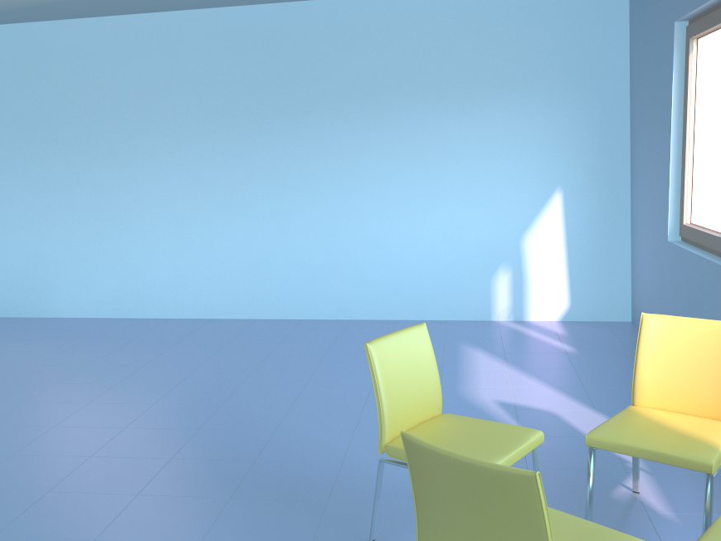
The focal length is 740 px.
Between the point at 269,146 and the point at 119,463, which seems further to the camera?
the point at 269,146

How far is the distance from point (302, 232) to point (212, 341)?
1.14 m

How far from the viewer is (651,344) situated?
8.69 feet

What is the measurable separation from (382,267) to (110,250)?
2.33m

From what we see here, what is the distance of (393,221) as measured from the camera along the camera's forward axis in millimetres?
5705

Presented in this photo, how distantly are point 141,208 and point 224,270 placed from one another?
87cm

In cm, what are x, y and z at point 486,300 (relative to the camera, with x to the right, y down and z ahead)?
(97, 23, 566)

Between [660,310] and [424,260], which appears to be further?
[424,260]

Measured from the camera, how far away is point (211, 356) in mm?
4951

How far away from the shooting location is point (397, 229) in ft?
18.7

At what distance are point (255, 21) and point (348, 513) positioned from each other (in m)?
4.29

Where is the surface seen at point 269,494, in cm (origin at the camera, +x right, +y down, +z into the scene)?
(-36, 89, 289)

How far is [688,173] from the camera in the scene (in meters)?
4.29

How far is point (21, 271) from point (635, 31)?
5312 mm

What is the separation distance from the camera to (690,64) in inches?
165

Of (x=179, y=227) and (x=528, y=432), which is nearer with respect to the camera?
(x=528, y=432)

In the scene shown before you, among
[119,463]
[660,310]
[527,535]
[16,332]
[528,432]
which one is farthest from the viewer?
[16,332]

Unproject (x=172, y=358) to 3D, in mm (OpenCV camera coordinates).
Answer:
(-1275, 592, 4945)

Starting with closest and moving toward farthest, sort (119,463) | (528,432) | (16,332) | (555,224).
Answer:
(528,432)
(119,463)
(555,224)
(16,332)

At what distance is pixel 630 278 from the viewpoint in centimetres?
547

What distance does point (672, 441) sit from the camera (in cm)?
233

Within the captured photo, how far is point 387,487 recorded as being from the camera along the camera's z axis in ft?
9.58

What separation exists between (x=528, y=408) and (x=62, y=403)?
2543 mm
